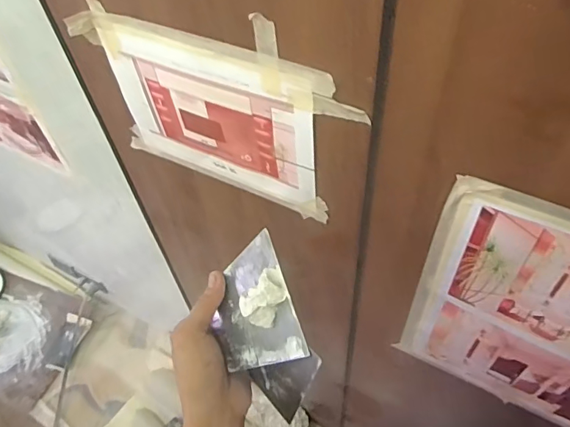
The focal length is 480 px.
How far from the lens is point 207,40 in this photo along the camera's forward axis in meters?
0.500

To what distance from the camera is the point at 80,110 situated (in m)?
0.869

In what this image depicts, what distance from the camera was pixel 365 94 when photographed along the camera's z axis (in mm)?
444

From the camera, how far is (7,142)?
104.4cm

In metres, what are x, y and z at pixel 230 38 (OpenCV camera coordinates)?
(-0.054, -0.176, 0.479)

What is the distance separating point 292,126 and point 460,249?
0.235 m

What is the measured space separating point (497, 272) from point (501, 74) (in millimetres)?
250

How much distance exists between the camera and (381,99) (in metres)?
0.441

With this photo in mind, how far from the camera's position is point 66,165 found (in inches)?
37.47

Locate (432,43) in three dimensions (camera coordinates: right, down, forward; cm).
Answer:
(11.8, -13.5, 37.9)

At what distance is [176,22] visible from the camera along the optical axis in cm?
50.2

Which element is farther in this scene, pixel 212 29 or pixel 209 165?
pixel 209 165

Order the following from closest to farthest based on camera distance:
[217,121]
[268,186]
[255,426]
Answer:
1. [217,121]
2. [268,186]
3. [255,426]

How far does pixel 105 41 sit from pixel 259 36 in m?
0.240

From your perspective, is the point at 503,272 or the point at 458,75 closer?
the point at 458,75

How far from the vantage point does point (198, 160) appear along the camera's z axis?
68.8 cm

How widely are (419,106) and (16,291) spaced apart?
1817mm

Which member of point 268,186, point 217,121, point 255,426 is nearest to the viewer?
point 217,121

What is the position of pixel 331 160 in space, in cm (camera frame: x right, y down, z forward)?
(5.3, -6.0, 53.8)

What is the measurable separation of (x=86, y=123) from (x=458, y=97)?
719 millimetres

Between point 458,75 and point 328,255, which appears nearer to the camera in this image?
point 458,75

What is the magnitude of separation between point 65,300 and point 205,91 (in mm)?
1492

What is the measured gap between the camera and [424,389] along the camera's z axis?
933 mm
